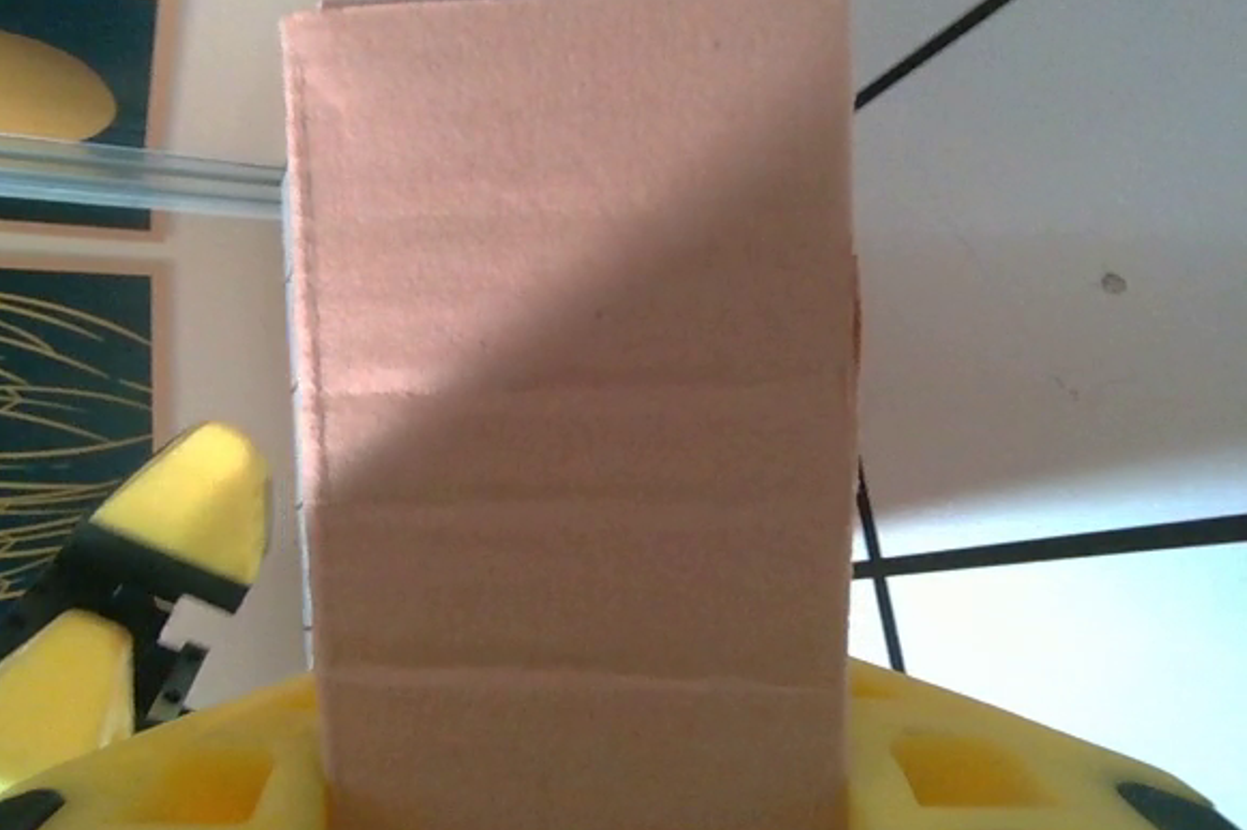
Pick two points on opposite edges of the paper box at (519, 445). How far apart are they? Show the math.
Real size ~ 4.0 cm
Endpoints: (300, 451), (856, 437)
Apparent size = sqrt((856 - 300)**2 + (451 - 437)**2) = 556 px
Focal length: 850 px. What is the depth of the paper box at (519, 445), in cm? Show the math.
Distance from the camera = focal length * real size / apparent size = 850 * 4.0 / 556 = 6.1 cm
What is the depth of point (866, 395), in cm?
18.6
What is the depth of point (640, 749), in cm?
6.1
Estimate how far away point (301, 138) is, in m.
0.060
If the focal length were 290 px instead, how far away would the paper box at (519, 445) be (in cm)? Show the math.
Distance from the camera = focal length * real size / apparent size = 290 * 4.0 / 556 = 2.1 cm
